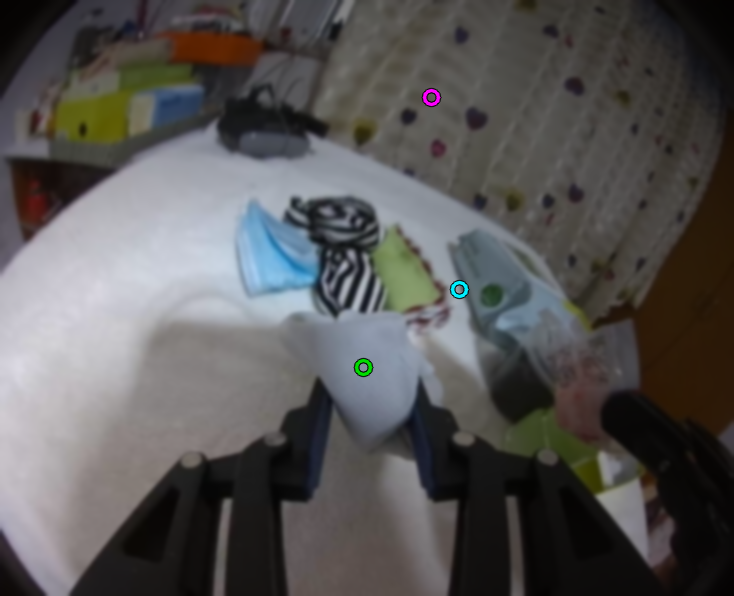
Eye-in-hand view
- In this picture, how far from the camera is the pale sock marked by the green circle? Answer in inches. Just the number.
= 4.0
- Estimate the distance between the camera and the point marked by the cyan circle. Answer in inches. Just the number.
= 11.7
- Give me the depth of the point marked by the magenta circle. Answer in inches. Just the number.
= 20.4
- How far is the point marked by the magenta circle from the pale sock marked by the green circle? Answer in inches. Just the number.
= 27.1
